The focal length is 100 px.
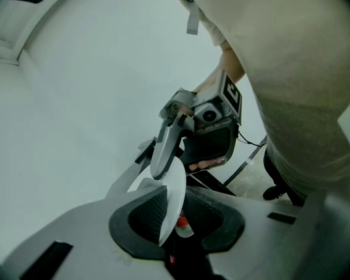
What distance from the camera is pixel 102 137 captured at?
0.582 m

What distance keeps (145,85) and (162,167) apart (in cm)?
60.3

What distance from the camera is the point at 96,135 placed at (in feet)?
1.865

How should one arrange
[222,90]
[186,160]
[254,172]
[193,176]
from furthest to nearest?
1. [254,172]
2. [193,176]
3. [186,160]
4. [222,90]

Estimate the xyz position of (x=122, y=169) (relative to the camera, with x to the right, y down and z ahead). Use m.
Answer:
(-0.378, 0.217, 0.656)

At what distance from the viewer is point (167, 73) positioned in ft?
1.865

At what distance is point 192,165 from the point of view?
5.27 inches

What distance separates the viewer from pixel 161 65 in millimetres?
549

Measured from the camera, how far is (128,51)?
1.570 ft

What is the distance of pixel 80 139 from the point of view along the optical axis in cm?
52.9

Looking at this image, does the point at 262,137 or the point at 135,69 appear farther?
the point at 262,137

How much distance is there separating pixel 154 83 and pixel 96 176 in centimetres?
74.2

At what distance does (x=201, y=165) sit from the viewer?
128 millimetres

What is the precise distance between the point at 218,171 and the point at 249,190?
0.374 meters

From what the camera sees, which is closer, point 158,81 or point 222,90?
point 222,90

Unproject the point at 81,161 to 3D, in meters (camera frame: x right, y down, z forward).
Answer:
(-0.638, 0.151, 0.517)

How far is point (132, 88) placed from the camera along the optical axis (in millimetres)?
552

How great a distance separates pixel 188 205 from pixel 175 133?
9.5cm

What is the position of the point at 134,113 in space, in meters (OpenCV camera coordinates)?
(-0.256, -0.169, 0.595)

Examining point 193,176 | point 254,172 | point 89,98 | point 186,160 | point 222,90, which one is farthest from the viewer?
point 254,172

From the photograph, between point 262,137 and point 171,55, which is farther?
point 262,137

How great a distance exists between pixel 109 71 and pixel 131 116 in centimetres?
34.2

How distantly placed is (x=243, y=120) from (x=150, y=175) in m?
0.920
